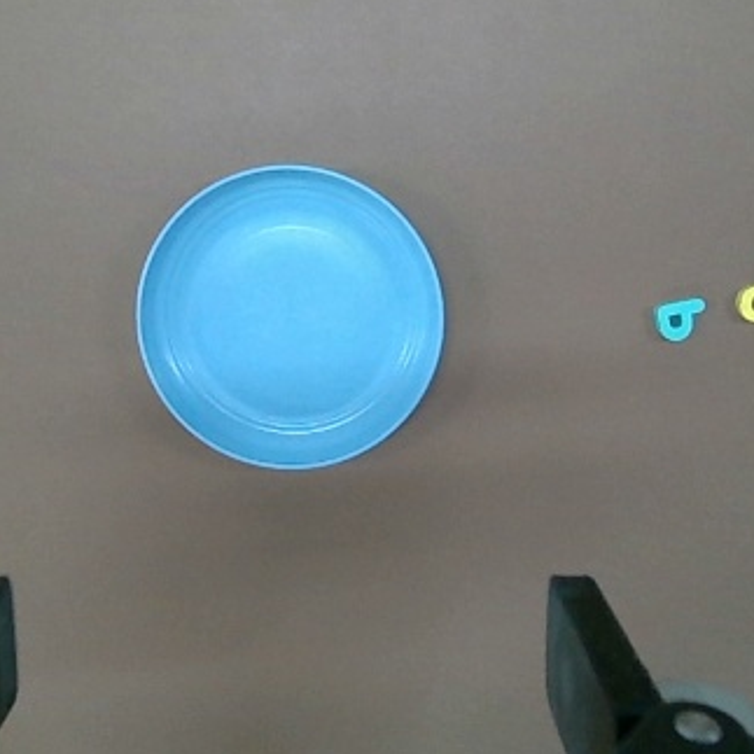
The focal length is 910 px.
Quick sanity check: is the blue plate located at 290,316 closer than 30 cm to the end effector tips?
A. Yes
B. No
B.
